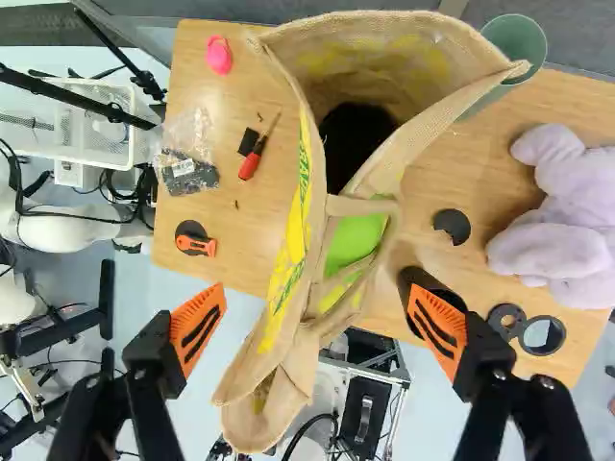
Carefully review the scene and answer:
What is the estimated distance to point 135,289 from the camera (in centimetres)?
148.0

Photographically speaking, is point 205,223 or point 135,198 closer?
point 205,223

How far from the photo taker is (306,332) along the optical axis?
0.825ft

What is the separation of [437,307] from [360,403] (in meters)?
0.853

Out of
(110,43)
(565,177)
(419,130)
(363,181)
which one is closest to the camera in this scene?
(419,130)

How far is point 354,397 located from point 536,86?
94.1 cm

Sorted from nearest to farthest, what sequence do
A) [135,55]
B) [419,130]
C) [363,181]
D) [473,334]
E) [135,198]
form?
[473,334]
[419,130]
[363,181]
[135,198]
[135,55]

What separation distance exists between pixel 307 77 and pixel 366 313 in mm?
474

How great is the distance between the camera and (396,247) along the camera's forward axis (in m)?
0.504

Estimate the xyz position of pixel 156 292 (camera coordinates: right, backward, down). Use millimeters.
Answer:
(-1023, -1455, 333)

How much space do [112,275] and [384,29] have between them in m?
1.959

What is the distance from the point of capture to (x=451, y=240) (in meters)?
0.482

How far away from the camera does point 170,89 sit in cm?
54.1

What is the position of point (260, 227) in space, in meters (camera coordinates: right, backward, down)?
(-0.134, -0.554, -0.032)

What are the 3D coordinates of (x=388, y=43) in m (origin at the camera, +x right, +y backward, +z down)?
(0.066, -0.205, -0.180)

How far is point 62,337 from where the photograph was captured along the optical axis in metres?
1.286

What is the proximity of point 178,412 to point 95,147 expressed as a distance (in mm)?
1723

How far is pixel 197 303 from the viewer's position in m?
0.110

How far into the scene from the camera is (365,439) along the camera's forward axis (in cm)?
79.0

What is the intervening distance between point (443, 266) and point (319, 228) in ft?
1.267

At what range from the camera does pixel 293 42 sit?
19.9 cm

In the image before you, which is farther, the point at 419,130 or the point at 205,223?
the point at 205,223

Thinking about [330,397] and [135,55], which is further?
[135,55]
